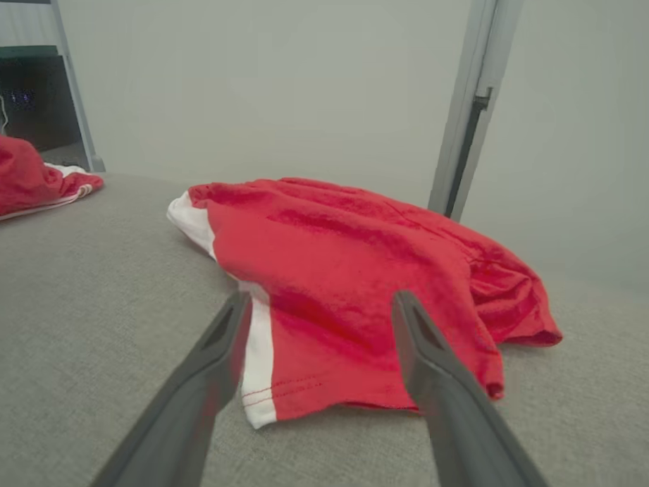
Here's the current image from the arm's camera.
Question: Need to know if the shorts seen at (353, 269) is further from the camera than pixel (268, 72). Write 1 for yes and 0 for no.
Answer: 0

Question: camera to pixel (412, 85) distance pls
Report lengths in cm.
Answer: 60.8 centimeters

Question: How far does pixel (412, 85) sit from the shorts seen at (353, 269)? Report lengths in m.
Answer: 0.491 meters

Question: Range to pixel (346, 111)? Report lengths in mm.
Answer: 671 millimeters

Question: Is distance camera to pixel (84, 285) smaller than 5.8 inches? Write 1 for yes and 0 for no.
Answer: 0

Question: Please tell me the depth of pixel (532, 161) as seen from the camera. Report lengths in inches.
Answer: 22.7 inches

